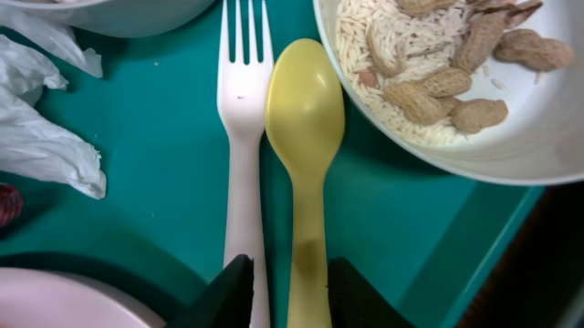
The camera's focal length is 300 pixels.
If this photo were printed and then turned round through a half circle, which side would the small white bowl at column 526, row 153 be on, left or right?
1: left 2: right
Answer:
1
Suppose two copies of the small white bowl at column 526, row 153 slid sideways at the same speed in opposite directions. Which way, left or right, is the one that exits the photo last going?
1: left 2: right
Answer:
1
